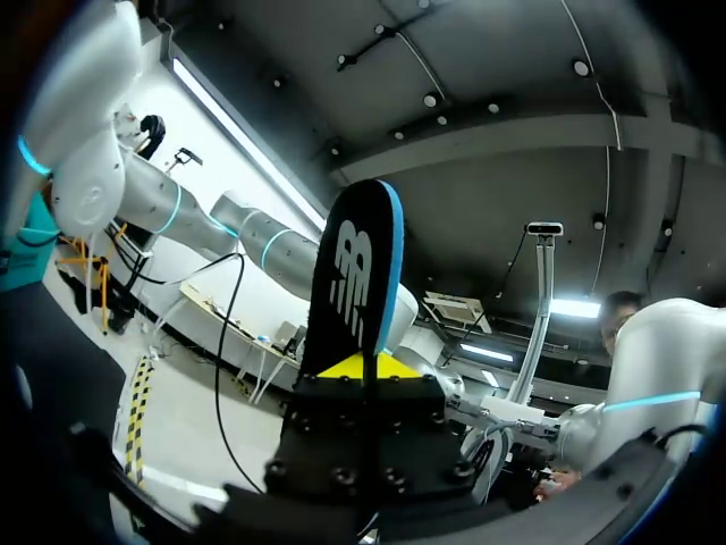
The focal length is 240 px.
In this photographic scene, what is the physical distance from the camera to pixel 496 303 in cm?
376.7

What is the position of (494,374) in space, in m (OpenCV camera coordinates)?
(2.893, 2.586, 4.676)

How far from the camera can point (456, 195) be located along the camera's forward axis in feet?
8.590

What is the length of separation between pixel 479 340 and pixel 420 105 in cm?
438.6

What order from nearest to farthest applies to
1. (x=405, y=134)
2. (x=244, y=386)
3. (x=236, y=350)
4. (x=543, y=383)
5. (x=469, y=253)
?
(x=405, y=134) < (x=244, y=386) < (x=236, y=350) < (x=469, y=253) < (x=543, y=383)

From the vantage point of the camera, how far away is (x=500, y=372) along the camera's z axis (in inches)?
179.49

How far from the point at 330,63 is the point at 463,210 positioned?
7.694 feet

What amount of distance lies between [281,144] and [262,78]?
1.098 metres

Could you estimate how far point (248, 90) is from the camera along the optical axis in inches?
86.67

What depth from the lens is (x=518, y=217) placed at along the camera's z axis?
2.281 m

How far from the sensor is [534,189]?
1891mm

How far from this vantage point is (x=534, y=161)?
1.666m

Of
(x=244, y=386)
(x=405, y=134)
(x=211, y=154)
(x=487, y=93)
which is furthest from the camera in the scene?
(x=244, y=386)

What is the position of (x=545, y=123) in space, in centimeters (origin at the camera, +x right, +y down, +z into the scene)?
(120.5, -98.2, 110.6)

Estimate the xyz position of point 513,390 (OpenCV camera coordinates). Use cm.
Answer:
(38.3, 33.9, 49.6)

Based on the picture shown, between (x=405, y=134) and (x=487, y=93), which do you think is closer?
(x=487, y=93)

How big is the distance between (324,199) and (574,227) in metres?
3.192

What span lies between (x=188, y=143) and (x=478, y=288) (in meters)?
4.847

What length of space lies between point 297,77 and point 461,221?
281.8cm

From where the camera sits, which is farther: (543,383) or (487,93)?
(543,383)

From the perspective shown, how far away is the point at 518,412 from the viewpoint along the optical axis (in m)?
0.391

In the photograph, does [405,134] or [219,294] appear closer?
[405,134]

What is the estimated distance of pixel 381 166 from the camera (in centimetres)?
246.6
